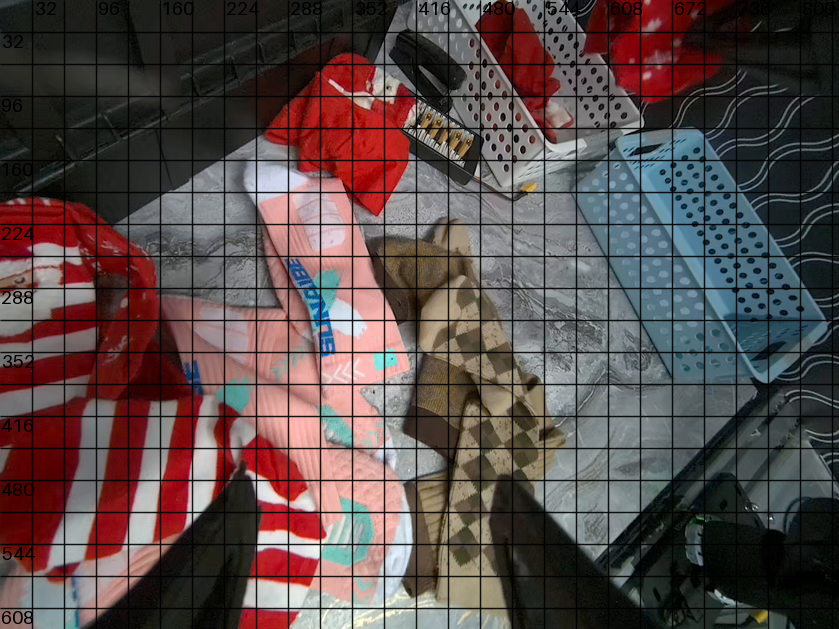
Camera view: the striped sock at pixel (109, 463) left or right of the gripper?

left

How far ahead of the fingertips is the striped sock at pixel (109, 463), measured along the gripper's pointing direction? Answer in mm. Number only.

64

